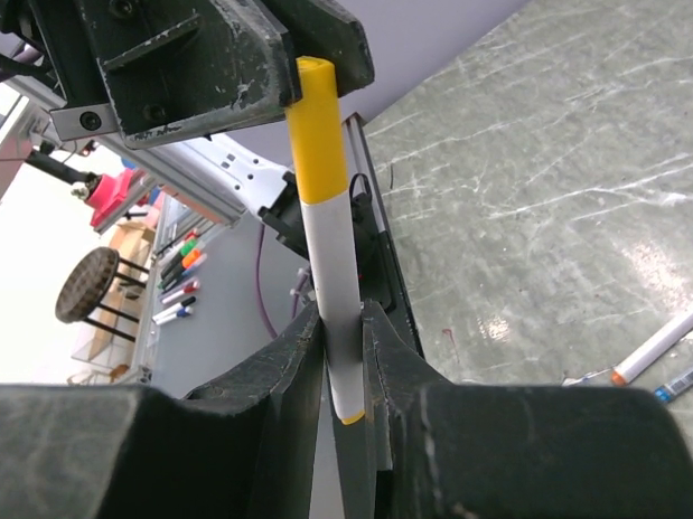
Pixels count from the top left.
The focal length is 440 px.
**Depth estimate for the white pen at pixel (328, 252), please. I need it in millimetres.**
about 116 mm

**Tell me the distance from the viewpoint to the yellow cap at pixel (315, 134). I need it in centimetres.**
about 9.6 cm

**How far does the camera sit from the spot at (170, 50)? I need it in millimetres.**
about 116 mm

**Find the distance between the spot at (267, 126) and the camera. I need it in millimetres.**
about 749 mm

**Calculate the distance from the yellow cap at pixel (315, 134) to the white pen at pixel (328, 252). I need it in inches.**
about 1.3 in

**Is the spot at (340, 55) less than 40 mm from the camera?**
no

